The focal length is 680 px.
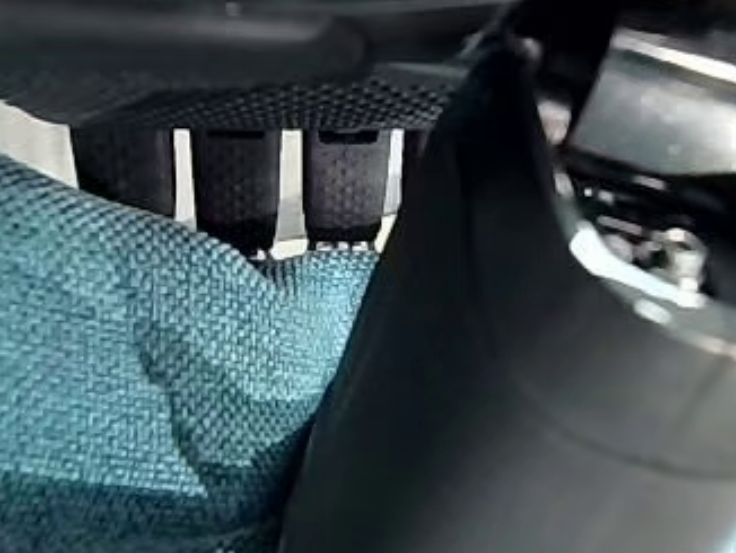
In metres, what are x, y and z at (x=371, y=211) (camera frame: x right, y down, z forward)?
(0.001, -0.013, 0.135)

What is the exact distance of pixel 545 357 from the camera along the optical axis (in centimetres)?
7.0

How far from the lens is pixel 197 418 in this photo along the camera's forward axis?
9.0 cm

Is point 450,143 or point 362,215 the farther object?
point 362,215

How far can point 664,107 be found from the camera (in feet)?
0.25

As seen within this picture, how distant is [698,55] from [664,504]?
0.05m

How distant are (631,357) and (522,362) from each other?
1.0 centimetres

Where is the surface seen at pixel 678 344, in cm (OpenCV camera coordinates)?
(2.7, 0.6, 6.4)

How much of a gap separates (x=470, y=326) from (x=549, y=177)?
1.8cm

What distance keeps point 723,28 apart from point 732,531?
5.3 cm

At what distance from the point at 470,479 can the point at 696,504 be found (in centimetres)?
2.2

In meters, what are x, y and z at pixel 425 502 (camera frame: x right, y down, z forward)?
(0.006, 0.026, 0.085)

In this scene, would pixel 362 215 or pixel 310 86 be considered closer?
pixel 310 86

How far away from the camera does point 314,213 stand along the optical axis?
0.432ft

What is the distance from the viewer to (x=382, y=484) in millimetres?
89

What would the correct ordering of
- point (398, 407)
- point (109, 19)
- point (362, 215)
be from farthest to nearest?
point (362, 215)
point (398, 407)
point (109, 19)

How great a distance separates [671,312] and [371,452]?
0.138 feet

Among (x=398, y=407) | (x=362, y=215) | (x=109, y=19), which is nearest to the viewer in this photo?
(x=109, y=19)

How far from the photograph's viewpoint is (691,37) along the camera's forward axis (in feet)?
0.24

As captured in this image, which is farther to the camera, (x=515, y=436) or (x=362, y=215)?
(x=362, y=215)

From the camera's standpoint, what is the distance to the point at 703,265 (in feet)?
0.25

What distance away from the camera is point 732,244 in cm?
7.9

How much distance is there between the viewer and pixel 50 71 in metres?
0.07
